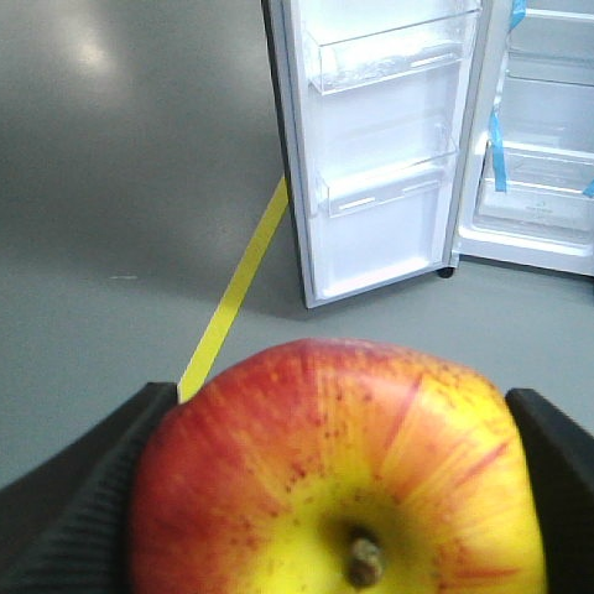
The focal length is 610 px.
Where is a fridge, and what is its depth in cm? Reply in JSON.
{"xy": [453, 129], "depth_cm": 117.1}
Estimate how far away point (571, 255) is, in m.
1.507
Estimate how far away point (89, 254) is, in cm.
168.6
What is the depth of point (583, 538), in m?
0.082
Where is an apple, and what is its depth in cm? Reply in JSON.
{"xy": [335, 467], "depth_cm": 9.0}
